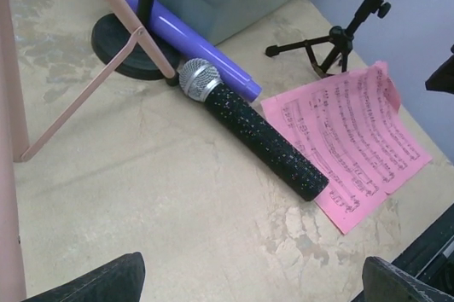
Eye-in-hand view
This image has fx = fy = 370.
the black mic at 204,88 from gripper fingertips: 35.3 centimeters.
L/R offset to the purple mic at 166,25: 12.5 centimeters left.
the purple mic at 166,25 z-depth: 46.3 centimeters.
